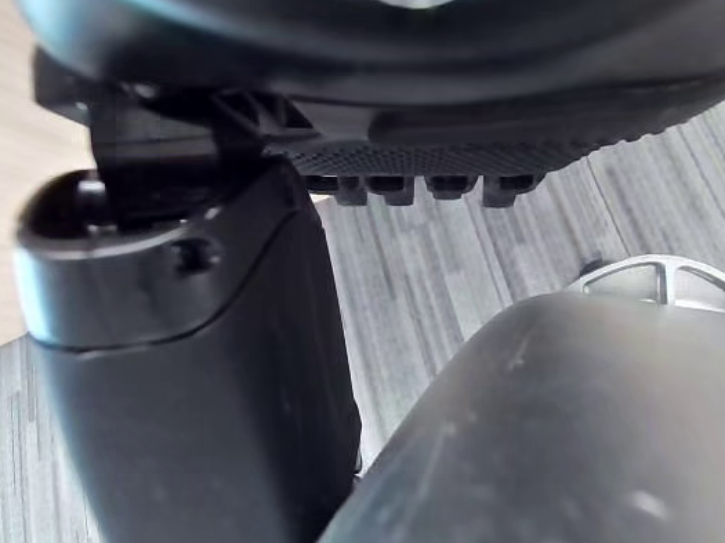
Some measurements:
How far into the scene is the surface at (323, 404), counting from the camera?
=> 6.2 centimeters.
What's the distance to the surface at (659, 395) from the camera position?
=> 11.1 centimeters, roughly.
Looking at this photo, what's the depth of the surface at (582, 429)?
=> I'd estimate 9.1 centimeters.
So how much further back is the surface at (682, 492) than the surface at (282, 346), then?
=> 2.4 centimeters more distance.
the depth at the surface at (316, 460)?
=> That's 5.9 centimeters.
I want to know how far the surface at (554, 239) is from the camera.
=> It's roughly 57.2 centimeters from the lens.
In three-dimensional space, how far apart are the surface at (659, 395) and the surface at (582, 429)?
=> I'd say 3.9 centimeters.
